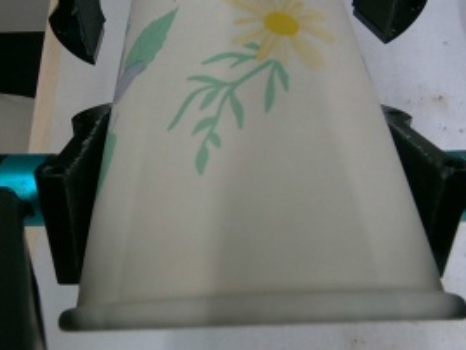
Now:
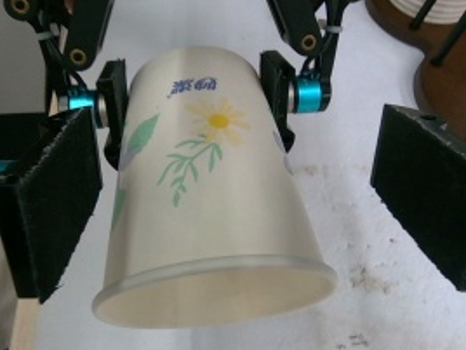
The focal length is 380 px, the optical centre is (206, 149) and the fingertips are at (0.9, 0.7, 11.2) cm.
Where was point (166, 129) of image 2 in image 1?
[188, 34]
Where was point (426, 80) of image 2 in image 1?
out of view
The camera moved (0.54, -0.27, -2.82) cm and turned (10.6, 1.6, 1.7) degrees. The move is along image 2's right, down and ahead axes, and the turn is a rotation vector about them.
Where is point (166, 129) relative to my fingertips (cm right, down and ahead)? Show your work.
Match in image 1: (188, 34)
Lens distortion: small
With the camera's turn undone = (188, 34) rotated by (-10.6, -1.6, -1.7) degrees = (176, 108)
Shift in y = 108 - 129 = -21 px
Pixels from centre = 108 - 149 = -41 px
Depth = (focal length * move down - pixels from centre * move ahead) / shift = (380 * (-0.27) - (-41) * (-2.82)) / (-21) = (-102.6 - 115.62) / (-21) = -218.22 / (-21) = 10.4 cm
Right of the camera = (x - centre x) * depth / focal length = (166 - 206) * 10.4 / 380 = -1.1 cm
Down from the camera = (y - centre y) * depth / focal length = (129 - 149) * 10.4 / 380 = -0.5 cm
Offset = (right, down, depth) - fingertips = (-1.1, -0.5, 10.4) - (0.9, 0.7, 11.2) = (-2.0, -1.2, -0.8) cm
Would the fingertips close on that exact spot? maybe
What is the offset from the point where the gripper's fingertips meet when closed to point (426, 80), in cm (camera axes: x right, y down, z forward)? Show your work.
Match in image 1: out of view, so can't triangulate
Depth by eye ≈ 26.3 cm
Right of the camera ≈ 15.4 cm
Down from the camera ≈ -4.8 cm
Offset = (right, down, depth) - fingertips = (15.4, -4.8, 26.3) - (0.9, 0.7, 11.2) = (14.5, -5.5, 15.1) cm
Would the fingertips close on that exact spot? no
